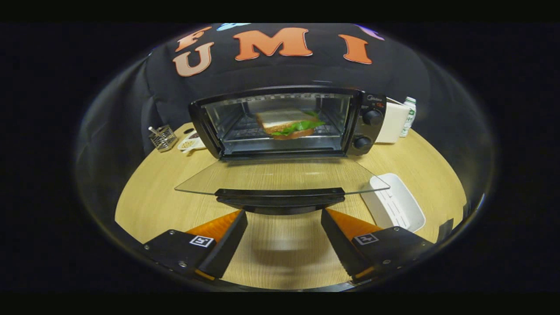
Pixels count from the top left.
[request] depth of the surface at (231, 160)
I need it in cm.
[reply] That's 31.5 cm.
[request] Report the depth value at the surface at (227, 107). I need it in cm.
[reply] It's about 31.9 cm away.
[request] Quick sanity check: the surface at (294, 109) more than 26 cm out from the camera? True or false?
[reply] True
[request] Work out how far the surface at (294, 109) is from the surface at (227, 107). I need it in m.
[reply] roughly 0.165 m
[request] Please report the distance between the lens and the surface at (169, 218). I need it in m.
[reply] About 0.228 m.
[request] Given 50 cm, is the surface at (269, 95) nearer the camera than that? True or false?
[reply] True
